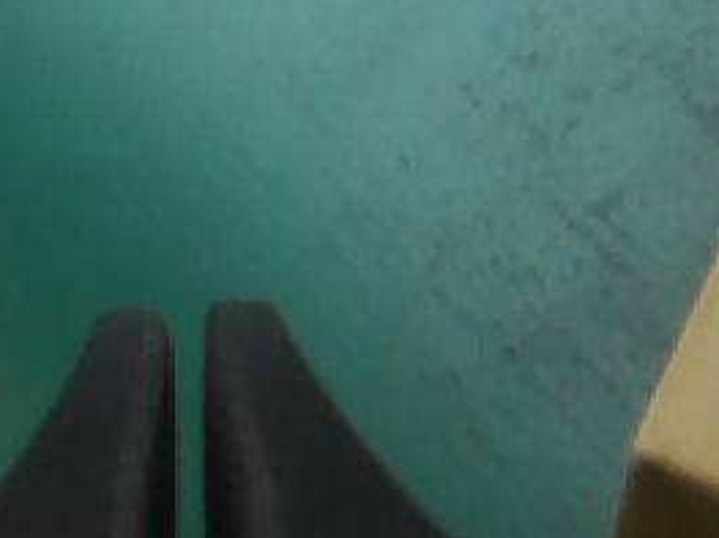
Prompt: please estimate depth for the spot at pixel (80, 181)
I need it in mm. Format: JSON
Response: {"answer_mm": 493}

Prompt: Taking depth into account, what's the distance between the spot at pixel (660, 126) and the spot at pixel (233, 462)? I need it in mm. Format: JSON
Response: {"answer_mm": 350}

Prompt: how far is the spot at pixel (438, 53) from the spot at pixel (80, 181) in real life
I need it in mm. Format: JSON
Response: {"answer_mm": 140}

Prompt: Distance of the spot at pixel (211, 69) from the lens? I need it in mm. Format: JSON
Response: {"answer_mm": 487}

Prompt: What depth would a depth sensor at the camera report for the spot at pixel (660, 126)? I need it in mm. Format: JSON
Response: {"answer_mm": 424}

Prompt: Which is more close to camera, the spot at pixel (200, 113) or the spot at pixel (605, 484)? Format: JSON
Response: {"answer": "spot at pixel (605, 484)"}

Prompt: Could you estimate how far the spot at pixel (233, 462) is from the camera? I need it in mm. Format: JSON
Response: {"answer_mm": 94}

